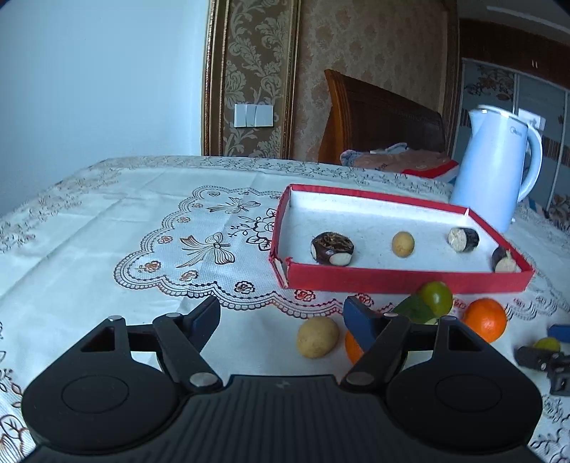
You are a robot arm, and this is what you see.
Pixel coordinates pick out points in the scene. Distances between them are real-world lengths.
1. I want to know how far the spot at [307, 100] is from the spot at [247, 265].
111.2 cm.
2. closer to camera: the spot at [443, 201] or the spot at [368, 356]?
The spot at [368, 356].
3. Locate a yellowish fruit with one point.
[318, 337]
